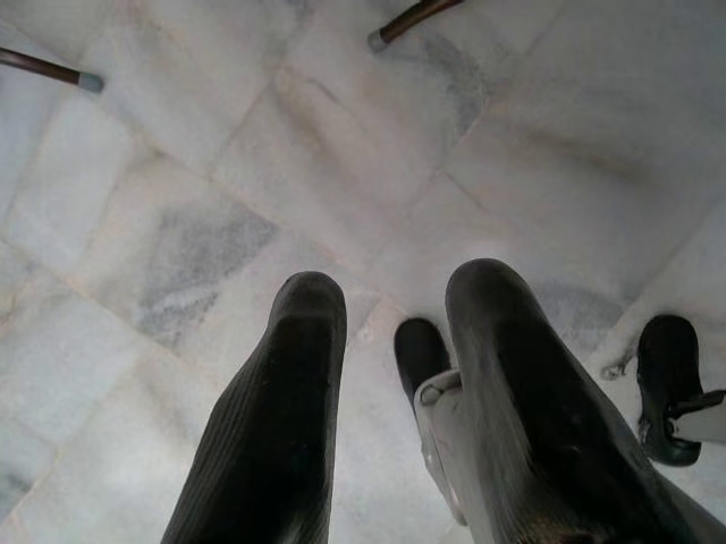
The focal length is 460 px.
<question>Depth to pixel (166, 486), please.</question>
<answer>68.0 centimetres.</answer>
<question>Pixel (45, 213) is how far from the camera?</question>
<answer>69.9 centimetres.</answer>
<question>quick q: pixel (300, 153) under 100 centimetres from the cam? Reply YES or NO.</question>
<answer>YES.</answer>
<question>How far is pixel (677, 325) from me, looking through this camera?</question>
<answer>60.6 centimetres.</answer>
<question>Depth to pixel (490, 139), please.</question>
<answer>63.7 centimetres.</answer>
